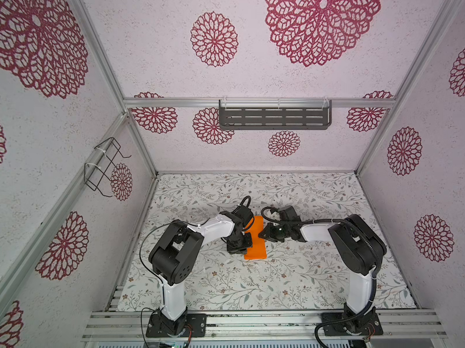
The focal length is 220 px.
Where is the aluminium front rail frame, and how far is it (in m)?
(102, 324), 0.767 m
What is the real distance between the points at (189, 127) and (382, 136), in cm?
95.4
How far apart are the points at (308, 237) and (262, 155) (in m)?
0.618
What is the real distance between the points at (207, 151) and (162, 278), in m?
0.774
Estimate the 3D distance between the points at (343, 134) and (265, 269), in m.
0.775
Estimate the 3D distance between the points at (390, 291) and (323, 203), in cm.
45.8
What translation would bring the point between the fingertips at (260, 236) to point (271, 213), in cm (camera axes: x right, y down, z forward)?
4.8, -10.8, -2.9
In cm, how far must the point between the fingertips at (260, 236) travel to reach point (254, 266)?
14.2
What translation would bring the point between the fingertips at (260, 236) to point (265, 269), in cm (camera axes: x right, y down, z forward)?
1.7, 11.8, -9.8
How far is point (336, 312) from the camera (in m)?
0.778
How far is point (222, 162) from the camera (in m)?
1.239
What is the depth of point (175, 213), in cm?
106.3
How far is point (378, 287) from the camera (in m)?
0.841
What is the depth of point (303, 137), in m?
1.114
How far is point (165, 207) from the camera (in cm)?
108.6
